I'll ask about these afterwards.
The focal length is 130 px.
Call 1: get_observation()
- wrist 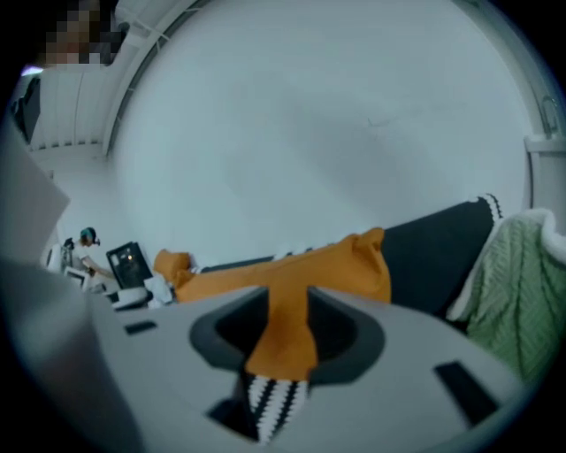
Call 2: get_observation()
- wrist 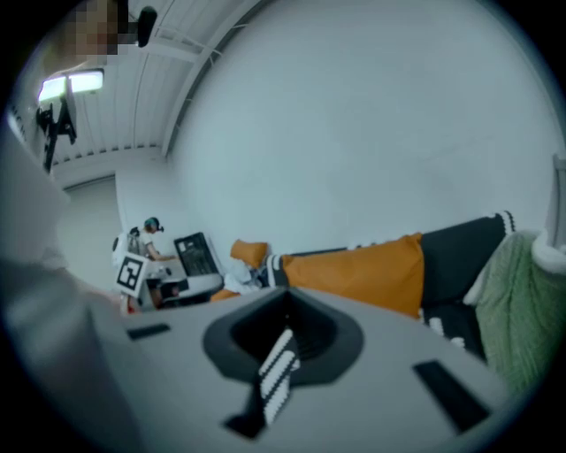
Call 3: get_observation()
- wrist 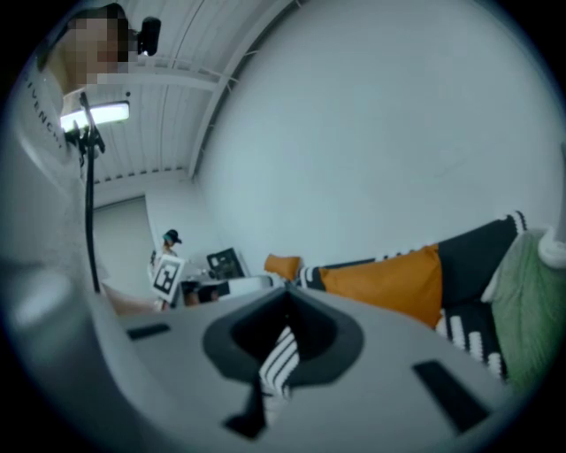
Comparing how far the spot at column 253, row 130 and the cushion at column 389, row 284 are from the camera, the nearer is the cushion at column 389, row 284.
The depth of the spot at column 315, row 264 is 88.6 cm.
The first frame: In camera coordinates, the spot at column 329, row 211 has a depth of 35.5 cm.
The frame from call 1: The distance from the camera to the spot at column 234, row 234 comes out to 47.8 cm.
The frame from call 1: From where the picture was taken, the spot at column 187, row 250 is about 61.9 cm away.
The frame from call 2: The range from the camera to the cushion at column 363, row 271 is 35.9 cm.
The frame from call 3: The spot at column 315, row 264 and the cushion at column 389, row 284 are 54.1 cm apart.
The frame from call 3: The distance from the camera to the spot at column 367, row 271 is 46.8 cm.
